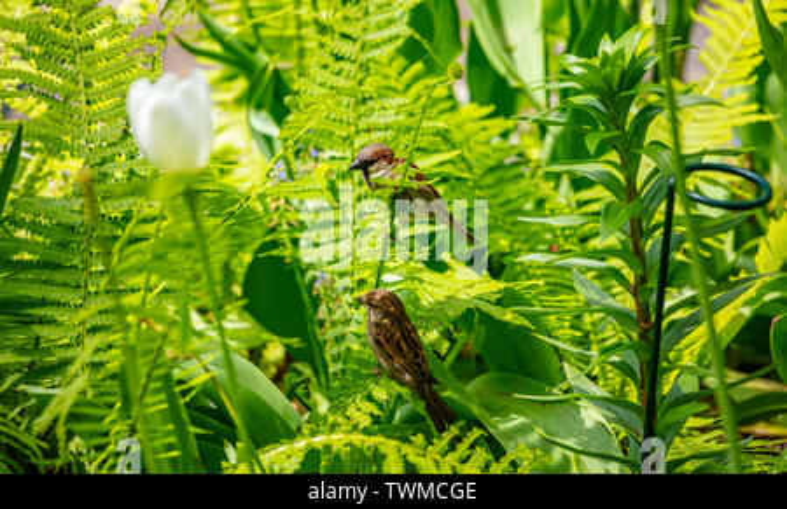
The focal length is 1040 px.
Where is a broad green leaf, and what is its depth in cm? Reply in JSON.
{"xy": [546, 424], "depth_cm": 104.9}
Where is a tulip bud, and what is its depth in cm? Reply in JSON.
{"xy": [172, 121], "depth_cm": 71.6}
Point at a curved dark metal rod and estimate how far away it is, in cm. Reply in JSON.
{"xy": [665, 268], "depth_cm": 91.5}
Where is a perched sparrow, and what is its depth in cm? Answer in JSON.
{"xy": [403, 352], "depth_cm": 96.0}
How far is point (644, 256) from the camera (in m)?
1.03
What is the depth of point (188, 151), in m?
0.72
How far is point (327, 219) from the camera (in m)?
1.24
